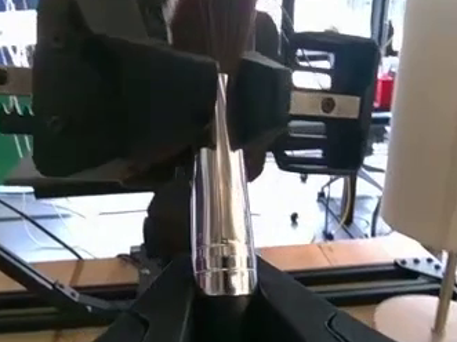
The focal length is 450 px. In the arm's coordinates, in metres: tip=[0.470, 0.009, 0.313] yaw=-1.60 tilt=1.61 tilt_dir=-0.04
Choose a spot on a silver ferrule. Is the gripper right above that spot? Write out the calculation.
Silver ferrule: at (224, 228)
Going straight down, the gripper lands at: (224, 272)
Error right in the picture ≈ -0.001 m
Error up in the picture ≈ -0.014 m, ignoring height (the point only appears above the landing spot because of the viewpoint)
Picture right, in the arm's axes = (cos(yaw), sin(yaw)) = (cos(-1.60), sin(-1.60)) = (-0.029, -1.000)
Picture up, in the arm's axes = (-sin(yaw), cos(yaw)) = (1.000, -0.029)
Move = error right × picture right + error up × picture up = -0.001 × (-0.029, -1.000) + (-0.014) × (1.000, -0.029) = (-0.014, 0.001) m
Goal = tip + move = (0.470, 0.009) + (-0.014, 0.001) = (0.456, 0.010) m
Length of the move = √((-0.014)² + 0.001²) = 0.014 m
Lined up (within 0.02 m)? 0.014 < 0.02, so yes
